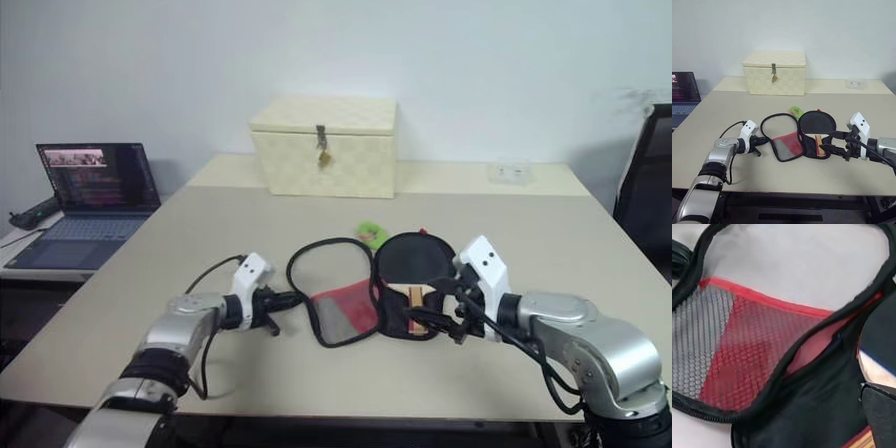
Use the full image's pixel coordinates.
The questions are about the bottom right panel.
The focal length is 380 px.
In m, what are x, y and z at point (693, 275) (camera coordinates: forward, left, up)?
(0.321, 0.078, 0.052)

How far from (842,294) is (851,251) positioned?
0.180ft

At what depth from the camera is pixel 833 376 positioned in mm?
250

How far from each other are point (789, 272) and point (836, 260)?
0.041 m

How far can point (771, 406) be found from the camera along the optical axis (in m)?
0.235

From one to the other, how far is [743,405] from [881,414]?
0.480 feet

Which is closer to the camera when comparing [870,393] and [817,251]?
[870,393]

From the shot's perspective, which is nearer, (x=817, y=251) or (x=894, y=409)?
(x=894, y=409)

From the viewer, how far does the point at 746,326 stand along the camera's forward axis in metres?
0.282

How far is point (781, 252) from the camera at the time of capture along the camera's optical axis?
34.7cm

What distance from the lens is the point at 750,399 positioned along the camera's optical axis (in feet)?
0.780

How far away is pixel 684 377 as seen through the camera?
0.827 feet

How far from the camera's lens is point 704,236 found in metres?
0.355

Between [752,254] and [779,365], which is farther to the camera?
[752,254]

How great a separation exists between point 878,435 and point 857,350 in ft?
0.535

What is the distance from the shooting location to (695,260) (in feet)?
1.097

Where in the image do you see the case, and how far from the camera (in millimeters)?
(729, 356), 263 millimeters

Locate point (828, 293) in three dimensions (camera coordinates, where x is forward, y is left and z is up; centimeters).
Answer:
(31.0, -3.4, 3.3)
